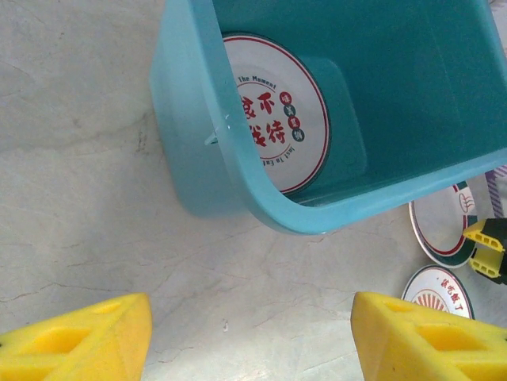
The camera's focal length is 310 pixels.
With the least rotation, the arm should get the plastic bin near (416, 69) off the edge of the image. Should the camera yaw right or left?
Left.
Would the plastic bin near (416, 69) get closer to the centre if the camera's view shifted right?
Yes.
